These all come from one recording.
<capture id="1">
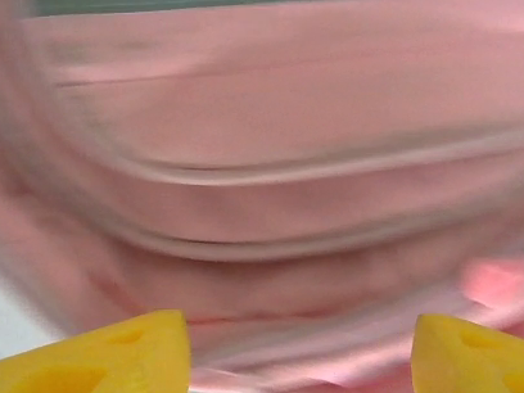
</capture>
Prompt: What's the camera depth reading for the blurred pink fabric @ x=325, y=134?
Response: Maybe 164 mm.

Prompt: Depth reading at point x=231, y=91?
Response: It's 157 mm away.

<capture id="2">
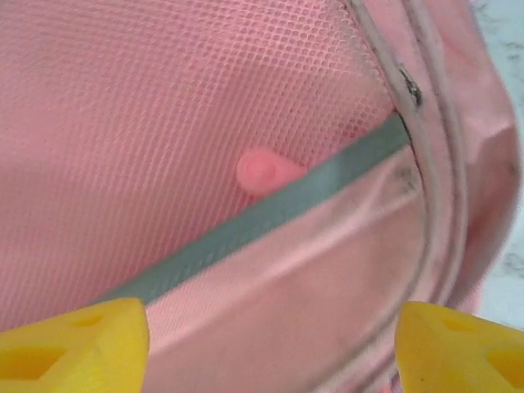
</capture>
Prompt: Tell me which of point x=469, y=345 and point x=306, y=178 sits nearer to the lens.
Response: I'd say point x=469, y=345.

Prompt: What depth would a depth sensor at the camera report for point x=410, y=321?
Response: Depth: 87 mm.

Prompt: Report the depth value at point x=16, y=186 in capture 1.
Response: The depth is 163 mm.

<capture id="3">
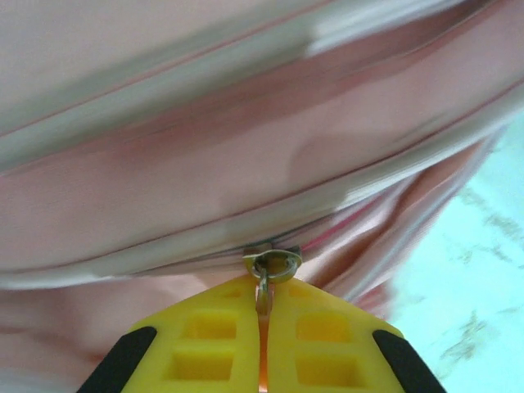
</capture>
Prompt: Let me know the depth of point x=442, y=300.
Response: Roughly 218 mm from the viewpoint.

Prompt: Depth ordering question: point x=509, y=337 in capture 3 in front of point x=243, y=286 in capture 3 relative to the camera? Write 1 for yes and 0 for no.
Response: 0

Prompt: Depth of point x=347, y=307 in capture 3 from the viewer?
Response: Depth: 73 mm.

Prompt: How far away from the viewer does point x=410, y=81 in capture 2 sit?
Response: I'd say 134 mm.

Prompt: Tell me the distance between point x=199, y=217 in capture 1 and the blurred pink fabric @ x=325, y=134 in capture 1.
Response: Just about 50 mm.

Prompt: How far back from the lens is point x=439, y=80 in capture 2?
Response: Looks like 145 mm.

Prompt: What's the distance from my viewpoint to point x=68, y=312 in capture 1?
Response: Maybe 169 mm.

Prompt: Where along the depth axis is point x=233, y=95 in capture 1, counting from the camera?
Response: Maybe 157 mm.

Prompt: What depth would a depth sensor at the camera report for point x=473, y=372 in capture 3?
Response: It's about 222 mm away.

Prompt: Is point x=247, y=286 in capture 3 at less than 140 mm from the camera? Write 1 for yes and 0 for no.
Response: 1

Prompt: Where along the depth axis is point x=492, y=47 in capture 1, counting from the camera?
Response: It's roughly 169 mm from the lens.

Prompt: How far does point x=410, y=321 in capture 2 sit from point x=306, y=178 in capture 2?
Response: Estimated: 50 mm.

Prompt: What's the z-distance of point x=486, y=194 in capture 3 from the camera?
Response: Close to 228 mm.

